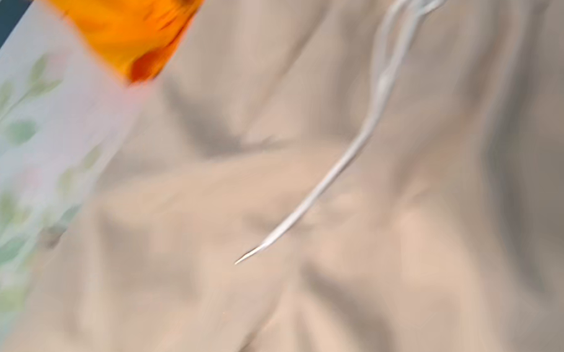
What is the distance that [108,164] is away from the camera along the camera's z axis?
401 millimetres

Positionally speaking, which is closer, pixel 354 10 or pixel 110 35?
pixel 354 10

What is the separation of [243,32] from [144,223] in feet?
0.597

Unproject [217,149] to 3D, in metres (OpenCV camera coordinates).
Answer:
(-0.053, -0.020, 0.355)

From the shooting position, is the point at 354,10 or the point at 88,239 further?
the point at 88,239

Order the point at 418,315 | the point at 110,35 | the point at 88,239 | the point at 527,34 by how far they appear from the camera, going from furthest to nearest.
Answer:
the point at 110,35, the point at 88,239, the point at 527,34, the point at 418,315

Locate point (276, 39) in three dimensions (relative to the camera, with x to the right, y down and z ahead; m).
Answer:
(-0.004, -0.111, 0.367)

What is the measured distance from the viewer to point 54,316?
37.3 cm

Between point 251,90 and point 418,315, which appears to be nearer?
point 418,315

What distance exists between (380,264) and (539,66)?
163 mm

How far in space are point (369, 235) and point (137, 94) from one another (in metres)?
0.264

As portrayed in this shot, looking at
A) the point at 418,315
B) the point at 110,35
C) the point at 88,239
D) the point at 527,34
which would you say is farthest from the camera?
the point at 110,35

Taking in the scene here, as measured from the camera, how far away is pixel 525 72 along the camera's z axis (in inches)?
10.97

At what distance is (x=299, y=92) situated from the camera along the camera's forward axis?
1.116 feet

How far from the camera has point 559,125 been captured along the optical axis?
26.1cm

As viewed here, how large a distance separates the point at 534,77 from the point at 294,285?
209mm

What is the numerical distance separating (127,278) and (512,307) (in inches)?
11.28

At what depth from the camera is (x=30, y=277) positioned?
1.309ft

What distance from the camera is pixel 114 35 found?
1.428ft

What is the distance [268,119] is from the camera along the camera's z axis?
0.344 m

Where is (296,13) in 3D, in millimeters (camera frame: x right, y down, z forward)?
(14, -132, 367)

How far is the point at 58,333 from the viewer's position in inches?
14.39

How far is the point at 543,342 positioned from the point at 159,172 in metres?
0.305
